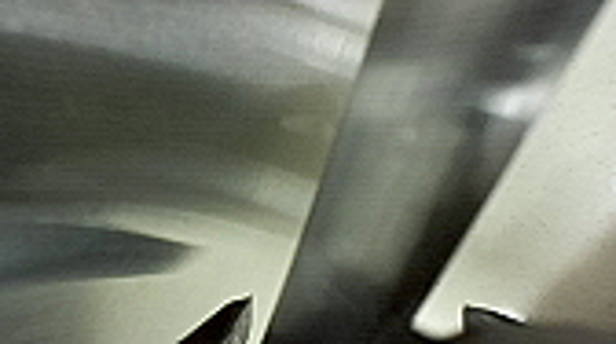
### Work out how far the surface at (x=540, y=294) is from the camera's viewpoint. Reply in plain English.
Relative to the camera, the surface at (x=540, y=294) sits at a depth of 70.5 centimetres.

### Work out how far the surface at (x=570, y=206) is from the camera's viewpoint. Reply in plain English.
Relative to the camera, the surface at (x=570, y=206) sits at a depth of 65.0 centimetres.

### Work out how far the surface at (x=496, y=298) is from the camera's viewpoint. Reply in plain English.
Relative to the camera, the surface at (x=496, y=298) sits at a depth of 71.0 centimetres.

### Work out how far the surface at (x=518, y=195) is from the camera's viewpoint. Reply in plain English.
Relative to the camera, the surface at (x=518, y=195) sits at a depth of 66.0 centimetres.

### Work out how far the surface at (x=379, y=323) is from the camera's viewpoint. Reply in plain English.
Relative to the camera, the surface at (x=379, y=323) sits at a depth of 11.4 centimetres.

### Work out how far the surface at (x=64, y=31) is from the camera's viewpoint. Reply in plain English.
Relative to the camera, the surface at (x=64, y=31) sits at a depth of 8.7 centimetres.

